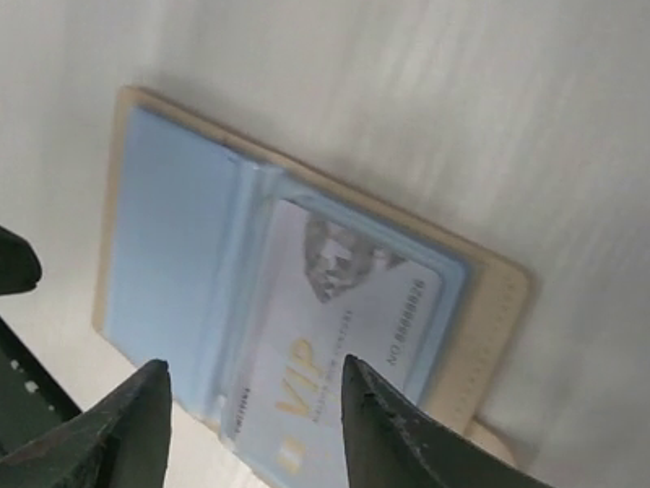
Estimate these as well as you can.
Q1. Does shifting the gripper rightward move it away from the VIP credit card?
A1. no

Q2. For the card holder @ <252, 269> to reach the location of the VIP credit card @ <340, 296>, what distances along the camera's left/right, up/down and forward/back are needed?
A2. 2.5 cm right, then 0.8 cm down, then 2.1 cm back

